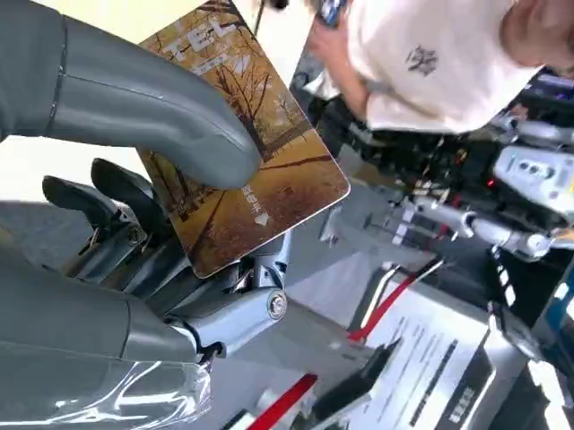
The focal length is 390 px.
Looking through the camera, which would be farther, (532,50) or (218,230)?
(532,50)

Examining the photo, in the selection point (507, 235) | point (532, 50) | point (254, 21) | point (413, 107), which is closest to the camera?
point (254, 21)

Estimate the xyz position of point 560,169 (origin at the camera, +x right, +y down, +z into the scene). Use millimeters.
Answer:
(1180, -196, 1784)

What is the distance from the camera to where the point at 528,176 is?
1817 millimetres

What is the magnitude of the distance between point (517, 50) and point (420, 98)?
21.4 centimetres

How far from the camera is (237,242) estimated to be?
0.11 m

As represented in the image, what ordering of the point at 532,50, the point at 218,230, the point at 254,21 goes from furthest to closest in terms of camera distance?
1. the point at 532,50
2. the point at 254,21
3. the point at 218,230

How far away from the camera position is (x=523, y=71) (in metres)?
0.82

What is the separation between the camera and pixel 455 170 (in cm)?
198.0

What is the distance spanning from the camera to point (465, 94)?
885mm

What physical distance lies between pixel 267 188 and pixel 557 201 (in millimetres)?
2031

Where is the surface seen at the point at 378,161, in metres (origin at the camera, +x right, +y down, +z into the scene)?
(0.494, -0.293, 2.189)

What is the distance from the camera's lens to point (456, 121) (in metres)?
0.93

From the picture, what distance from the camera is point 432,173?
2.04m

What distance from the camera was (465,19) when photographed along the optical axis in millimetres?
820

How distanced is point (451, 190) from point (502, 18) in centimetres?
130.8

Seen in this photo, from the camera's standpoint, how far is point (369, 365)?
1295 mm

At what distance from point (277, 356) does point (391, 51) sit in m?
1.07

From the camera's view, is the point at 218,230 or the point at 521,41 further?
the point at 521,41

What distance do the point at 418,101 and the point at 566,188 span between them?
1209 millimetres

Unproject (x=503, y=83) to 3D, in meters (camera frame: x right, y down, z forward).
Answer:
(0.444, -0.271, 0.840)

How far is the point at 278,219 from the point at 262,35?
18.16 inches
